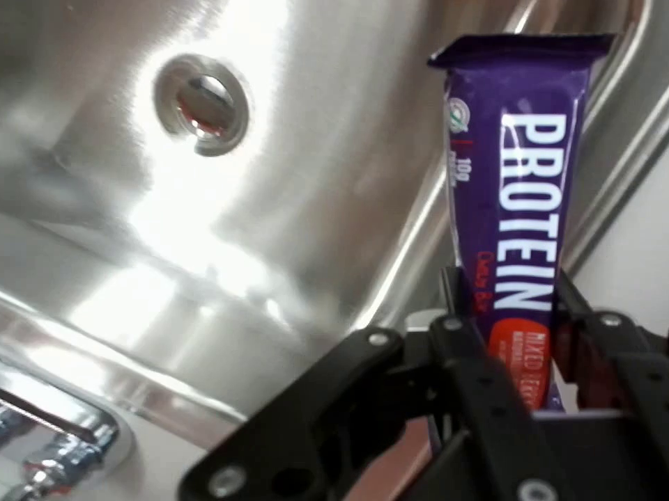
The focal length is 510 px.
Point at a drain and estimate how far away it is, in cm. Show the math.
Location: (199, 94)
Opposite edges: (161, 74), (243, 133)
Span in the image = √((243 − 161)² + (133 − 74)²) = 101 px
Physical span ≈ 6.7 cm
Distance from the camera = focal length × physical span / span in the image = 510 × 6.7 / 101 = 33.8 cm
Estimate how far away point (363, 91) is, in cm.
32.2
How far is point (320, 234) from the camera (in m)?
0.37
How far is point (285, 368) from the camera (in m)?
0.36
